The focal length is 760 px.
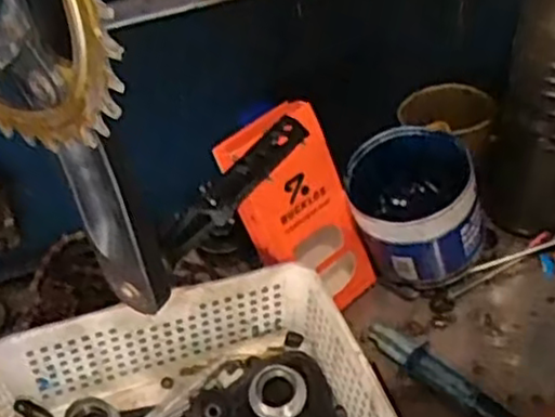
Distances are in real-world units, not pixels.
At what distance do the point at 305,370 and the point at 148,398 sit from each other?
0.410ft

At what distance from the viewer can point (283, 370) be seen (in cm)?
58.4

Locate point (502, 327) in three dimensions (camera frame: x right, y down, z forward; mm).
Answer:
(187, 99, 622)

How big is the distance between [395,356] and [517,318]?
109mm

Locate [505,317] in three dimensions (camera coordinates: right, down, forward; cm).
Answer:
(19.1, 9.2, 62.8)

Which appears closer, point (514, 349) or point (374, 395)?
point (374, 395)

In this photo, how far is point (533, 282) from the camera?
64.7cm

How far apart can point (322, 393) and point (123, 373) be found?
156 mm

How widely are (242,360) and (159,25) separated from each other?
270 millimetres

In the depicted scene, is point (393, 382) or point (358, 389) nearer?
point (358, 389)

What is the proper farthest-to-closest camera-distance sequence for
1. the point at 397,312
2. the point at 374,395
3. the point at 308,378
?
the point at 397,312, the point at 308,378, the point at 374,395

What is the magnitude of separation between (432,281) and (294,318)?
119 mm

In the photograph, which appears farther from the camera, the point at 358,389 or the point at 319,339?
the point at 319,339

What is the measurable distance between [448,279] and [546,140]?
0.461 ft

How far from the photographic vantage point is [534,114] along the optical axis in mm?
568

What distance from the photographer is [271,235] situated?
58.3cm

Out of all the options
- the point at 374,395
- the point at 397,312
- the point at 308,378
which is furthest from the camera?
the point at 397,312

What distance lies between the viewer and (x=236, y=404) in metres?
0.576

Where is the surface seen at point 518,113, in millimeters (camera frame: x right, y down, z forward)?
(187, -74, 579)

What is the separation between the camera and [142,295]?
361 millimetres

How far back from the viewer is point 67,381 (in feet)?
1.901

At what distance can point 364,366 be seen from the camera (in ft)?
1.709

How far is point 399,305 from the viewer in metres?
0.646
